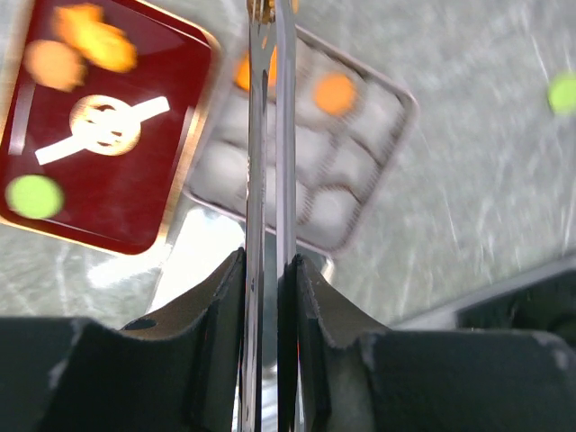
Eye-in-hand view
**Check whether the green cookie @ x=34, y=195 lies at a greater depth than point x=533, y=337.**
yes

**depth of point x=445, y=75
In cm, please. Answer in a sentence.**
Measured from the camera, point x=445, y=75 is 40.1 cm away.

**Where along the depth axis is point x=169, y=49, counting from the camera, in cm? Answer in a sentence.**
Point x=169, y=49 is at a depth of 34.0 cm.

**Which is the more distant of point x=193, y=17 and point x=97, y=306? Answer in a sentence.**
In this photo, of point x=193, y=17 and point x=97, y=306, the more distant one is point x=97, y=306.

